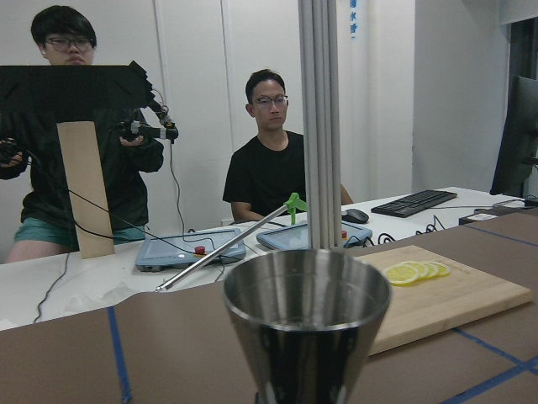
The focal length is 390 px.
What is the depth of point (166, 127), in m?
1.247
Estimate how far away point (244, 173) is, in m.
1.788
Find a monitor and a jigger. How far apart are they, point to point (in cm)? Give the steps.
Monitor: pixel (516, 159), depth ~ 112.9 cm
Jigger: pixel (307, 309), depth ~ 14.1 cm
Difference across the image ~ 72.2 cm
Depth difference = 112.9 - 14.1 = 98.8 cm
Distance = sqrt(difference across the image**2 + depth difference**2) = sqrt(72.2**2 + 98.8**2) = 122.4 cm
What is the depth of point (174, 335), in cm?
52.7
